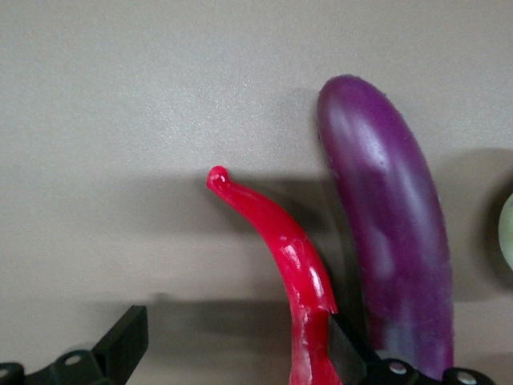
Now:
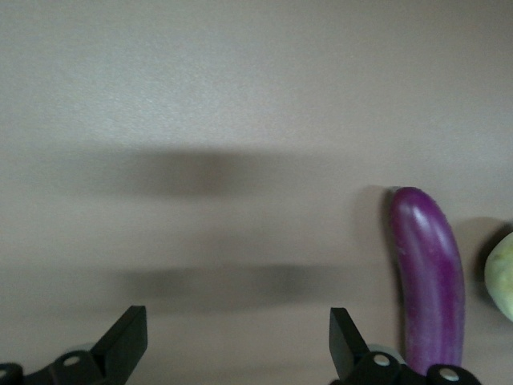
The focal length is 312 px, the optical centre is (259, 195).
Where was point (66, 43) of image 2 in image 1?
out of view
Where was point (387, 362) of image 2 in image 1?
on the gripper
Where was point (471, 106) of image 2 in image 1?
out of view
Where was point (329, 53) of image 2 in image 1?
out of view
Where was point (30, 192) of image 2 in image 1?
out of view
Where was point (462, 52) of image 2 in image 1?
out of view
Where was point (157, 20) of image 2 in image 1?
out of view
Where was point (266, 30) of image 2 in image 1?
out of view
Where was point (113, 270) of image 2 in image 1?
out of view
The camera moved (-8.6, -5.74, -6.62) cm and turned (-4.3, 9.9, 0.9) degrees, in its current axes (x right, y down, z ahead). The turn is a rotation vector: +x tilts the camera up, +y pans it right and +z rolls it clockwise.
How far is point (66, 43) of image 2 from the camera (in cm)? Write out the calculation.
In image 1: out of view, so can't triangulate
Estimated depth ≈ 17.1 cm
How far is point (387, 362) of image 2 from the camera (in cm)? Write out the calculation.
In image 1: it moves with the camera, so can't triangulate
Estimated depth ≈ 10.1 cm
